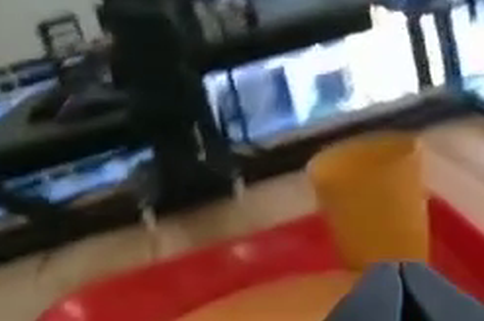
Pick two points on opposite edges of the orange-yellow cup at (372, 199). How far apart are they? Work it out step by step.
Real size: about 7.0 cm
Endpoints: (323, 207), (425, 192)
Apparent size = sqrt((425 - 323)^2 + (207 - 192)^2) = 103 px
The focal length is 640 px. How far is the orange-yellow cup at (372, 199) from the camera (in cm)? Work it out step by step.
Depth = focal length * real size / apparent size = 640 * 7.0 / 103 = 43.5 cm
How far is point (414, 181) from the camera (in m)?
0.423
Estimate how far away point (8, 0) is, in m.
2.688
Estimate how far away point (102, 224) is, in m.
0.723
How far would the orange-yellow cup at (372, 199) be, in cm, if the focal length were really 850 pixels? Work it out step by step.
Depth = focal length * real size / apparent size = 850 * 7.0 / 103 = 57.8 cm
